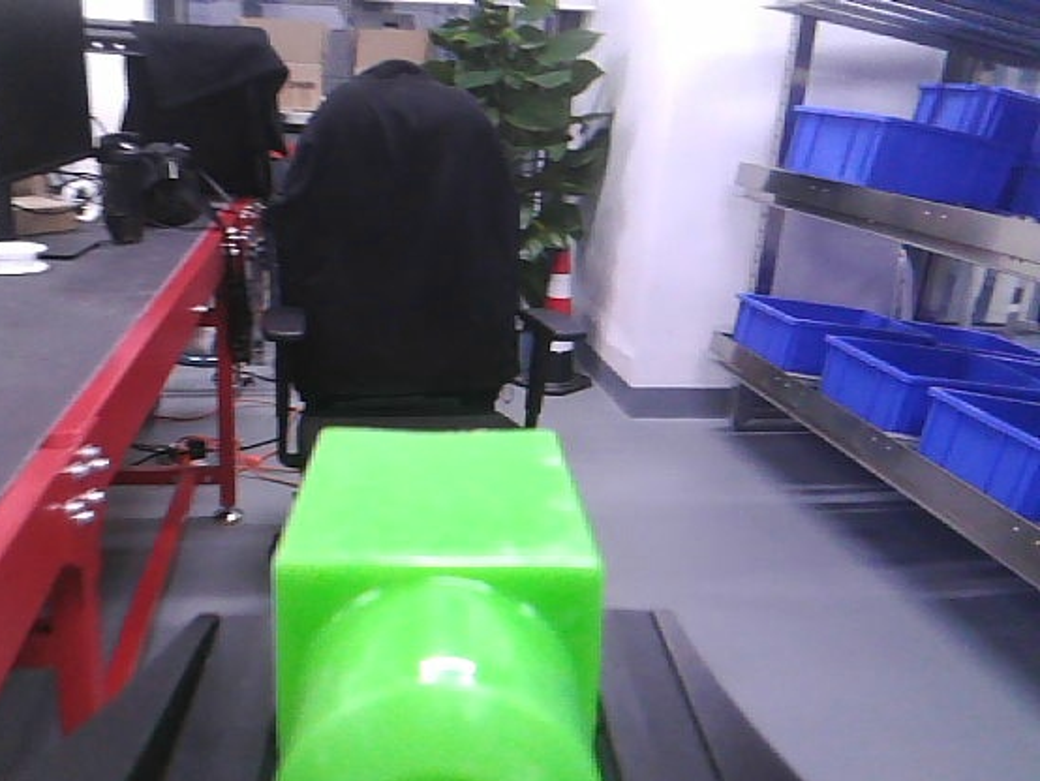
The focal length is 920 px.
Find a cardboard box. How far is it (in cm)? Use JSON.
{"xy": [36, 214], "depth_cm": 188.8}
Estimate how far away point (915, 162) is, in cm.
223.3
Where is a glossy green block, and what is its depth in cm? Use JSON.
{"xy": [442, 564], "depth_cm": 8.8}
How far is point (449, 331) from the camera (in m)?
2.09
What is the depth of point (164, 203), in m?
2.02
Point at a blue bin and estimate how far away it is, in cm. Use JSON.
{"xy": [978, 436], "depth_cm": 192.3}
